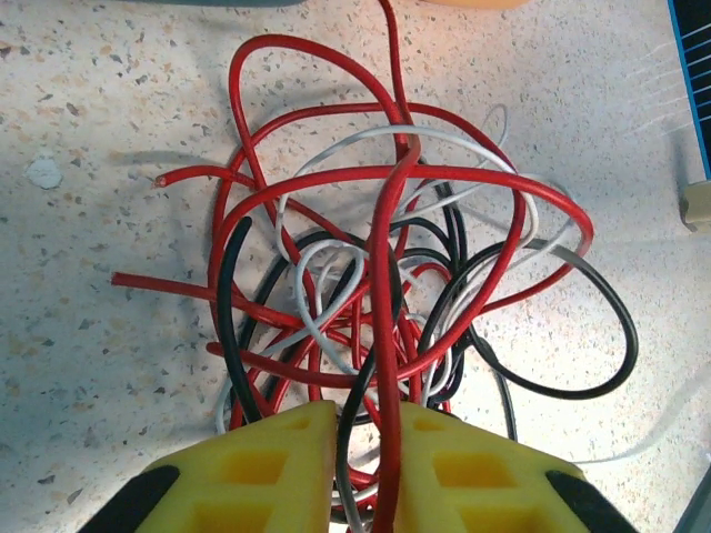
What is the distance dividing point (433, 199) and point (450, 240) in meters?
0.029

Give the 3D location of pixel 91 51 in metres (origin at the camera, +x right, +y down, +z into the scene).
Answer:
(-0.075, -0.061, 0.122)

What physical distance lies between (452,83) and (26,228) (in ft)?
0.649

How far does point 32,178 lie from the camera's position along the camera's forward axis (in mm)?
109

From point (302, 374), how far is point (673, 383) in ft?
1.250

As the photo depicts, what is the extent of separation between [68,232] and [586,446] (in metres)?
0.282

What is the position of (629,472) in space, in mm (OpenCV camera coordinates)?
(182, 137, 284)

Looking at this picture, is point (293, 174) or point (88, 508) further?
point (293, 174)

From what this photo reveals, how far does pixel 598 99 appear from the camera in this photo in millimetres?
342

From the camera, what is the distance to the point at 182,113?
5.33 inches

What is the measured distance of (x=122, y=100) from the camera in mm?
125

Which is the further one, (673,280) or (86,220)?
(673,280)

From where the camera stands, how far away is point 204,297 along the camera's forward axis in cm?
12.0

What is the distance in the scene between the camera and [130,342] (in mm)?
118

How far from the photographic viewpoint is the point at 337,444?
0.286ft

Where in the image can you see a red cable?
(389, 222)

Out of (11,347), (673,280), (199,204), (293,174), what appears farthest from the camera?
(673,280)

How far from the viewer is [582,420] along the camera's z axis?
258mm
